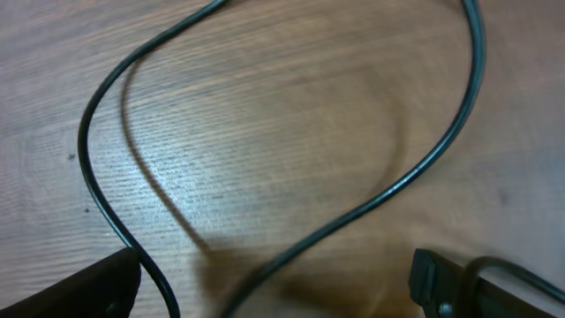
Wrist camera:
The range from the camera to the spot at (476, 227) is 3.9 inches.
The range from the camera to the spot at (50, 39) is 6.1 inches.
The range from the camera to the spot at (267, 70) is 4.9 inches.
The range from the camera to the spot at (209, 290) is 4.5 inches.
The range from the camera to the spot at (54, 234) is 5.3 inches.
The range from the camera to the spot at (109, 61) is 5.7 inches.
